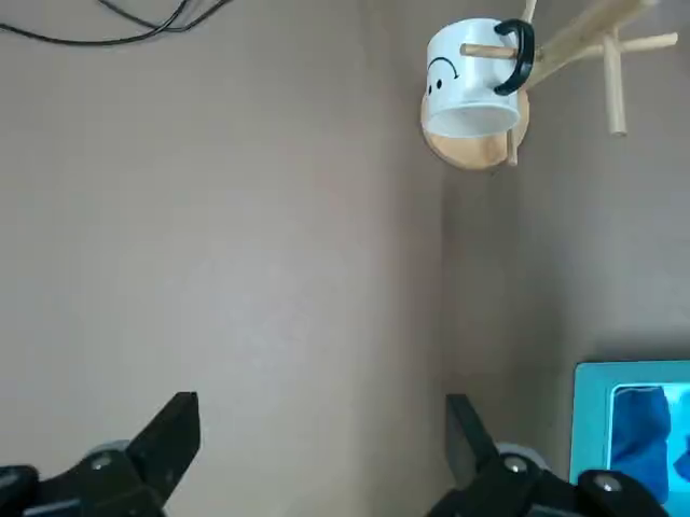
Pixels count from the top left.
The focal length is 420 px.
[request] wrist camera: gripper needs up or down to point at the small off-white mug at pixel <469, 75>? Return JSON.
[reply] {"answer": "up"}
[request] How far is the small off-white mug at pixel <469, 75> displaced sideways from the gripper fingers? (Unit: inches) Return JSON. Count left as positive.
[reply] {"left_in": -4.5}
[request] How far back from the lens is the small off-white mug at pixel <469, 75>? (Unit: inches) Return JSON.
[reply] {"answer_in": 14.7}
